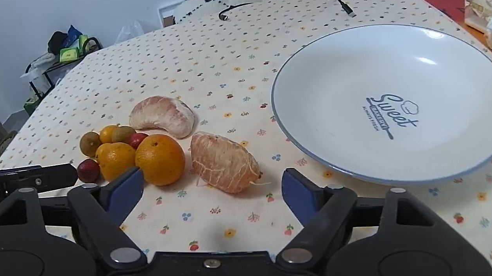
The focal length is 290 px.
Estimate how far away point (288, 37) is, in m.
0.388
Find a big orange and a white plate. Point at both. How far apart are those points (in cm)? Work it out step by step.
Big orange: at (161, 160), depth ≈ 21.7 cm
White plate: at (391, 104), depth ≈ 21.6 cm
Difference in the image plane ≈ 19.6 cm
Depth difference = 21.7 - 21.6 = 0.1 cm
Straight-line distance = √(difference in the image plane² + depth difference²) = √(19.6² + 0.1²) = 19.6 cm
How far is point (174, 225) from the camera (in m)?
0.197
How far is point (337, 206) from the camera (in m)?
0.077
